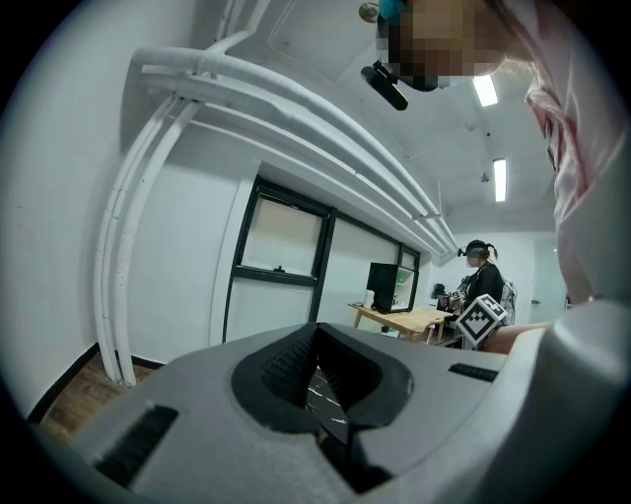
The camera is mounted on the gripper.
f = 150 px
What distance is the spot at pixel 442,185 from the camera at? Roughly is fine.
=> The depth of the spot at pixel 442,185 is 101 inches.
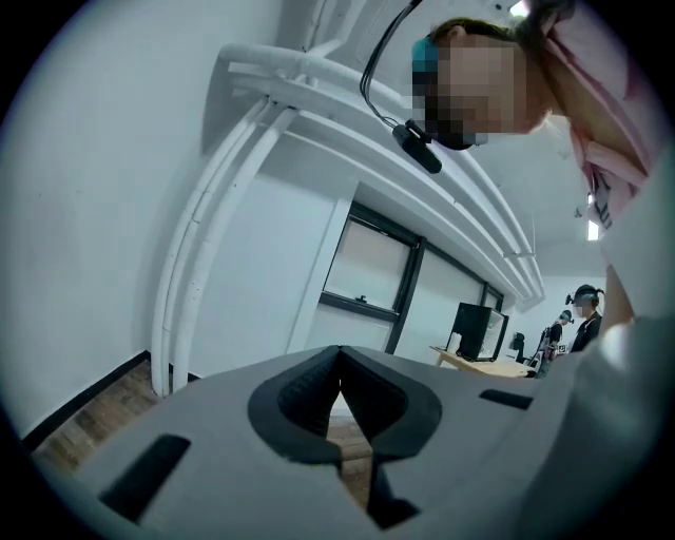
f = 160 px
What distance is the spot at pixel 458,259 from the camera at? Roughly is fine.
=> The depth of the spot at pixel 458,259 is 69 inches.
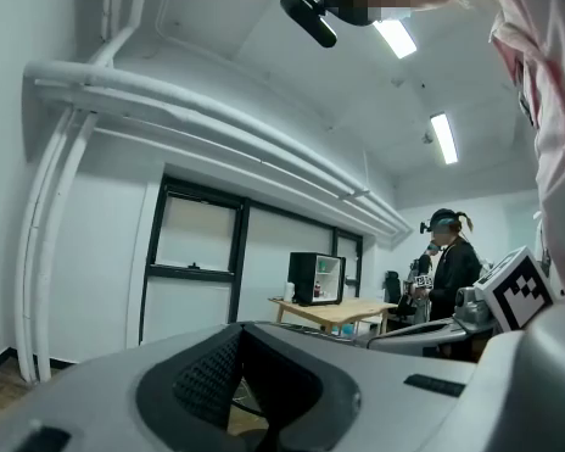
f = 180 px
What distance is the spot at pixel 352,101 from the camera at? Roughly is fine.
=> The depth of the spot at pixel 352,101 is 92 inches.
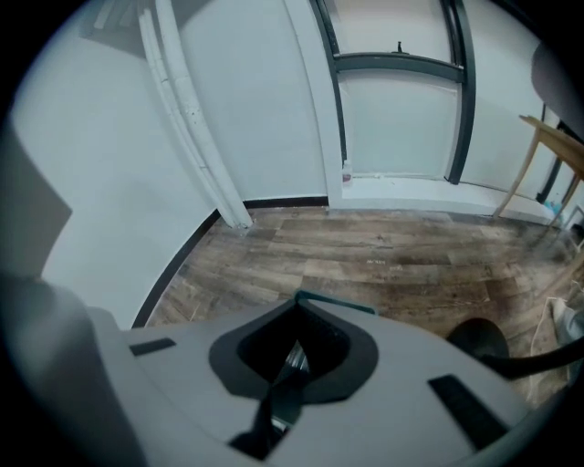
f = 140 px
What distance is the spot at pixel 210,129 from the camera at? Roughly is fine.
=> The depth of the spot at pixel 210,129 is 28 inches.
